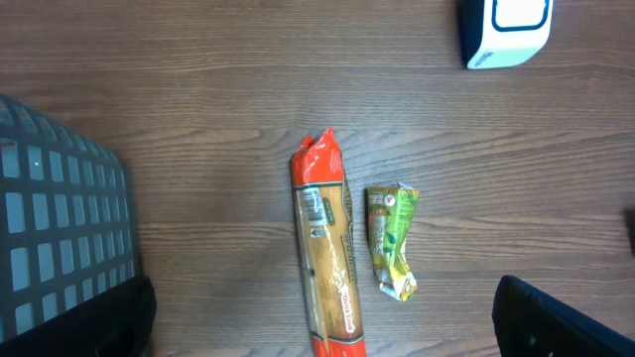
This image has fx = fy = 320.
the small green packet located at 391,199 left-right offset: 8.3 centimetres to the right
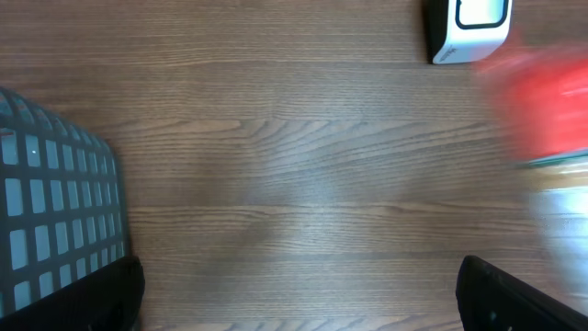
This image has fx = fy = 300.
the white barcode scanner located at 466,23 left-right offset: 22.6 centimetres to the right
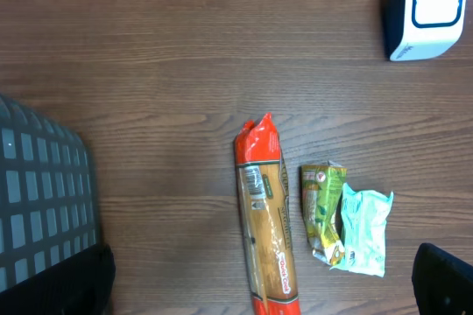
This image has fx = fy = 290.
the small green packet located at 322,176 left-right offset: 8.3 centimetres to the right
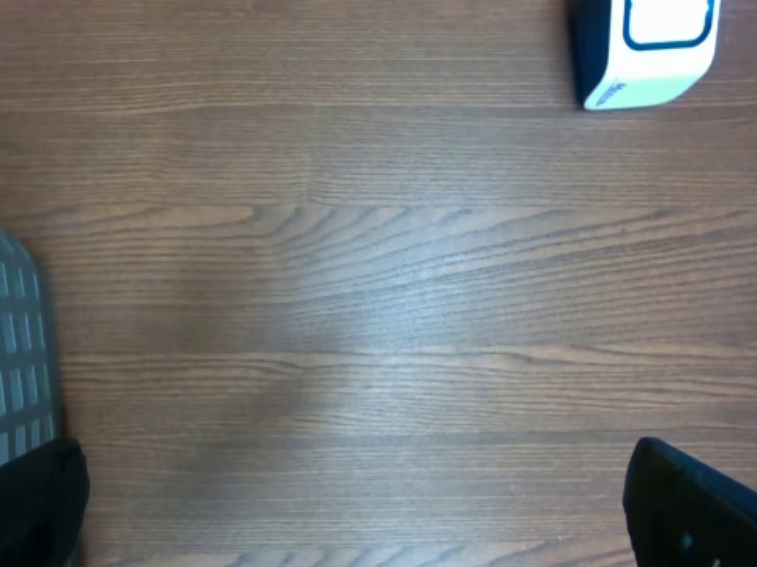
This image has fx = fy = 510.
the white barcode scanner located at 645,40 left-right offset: 23.0 centimetres to the right
